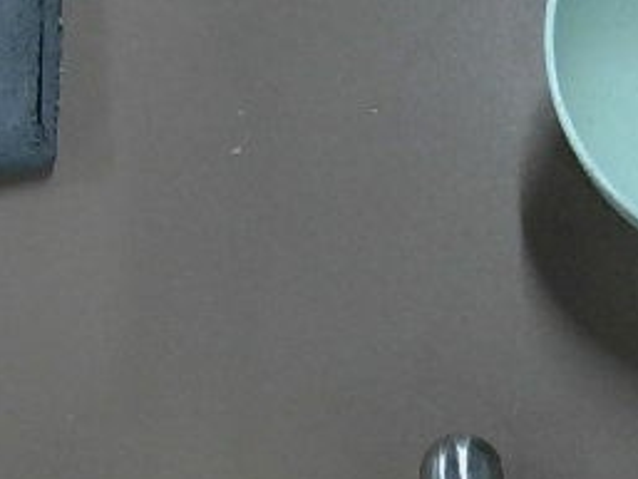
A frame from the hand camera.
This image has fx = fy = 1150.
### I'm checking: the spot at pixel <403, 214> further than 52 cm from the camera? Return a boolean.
false

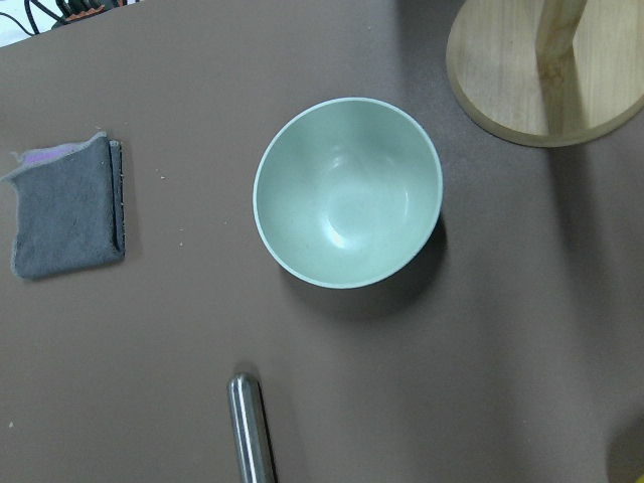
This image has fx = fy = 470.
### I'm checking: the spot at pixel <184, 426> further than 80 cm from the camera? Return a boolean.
false

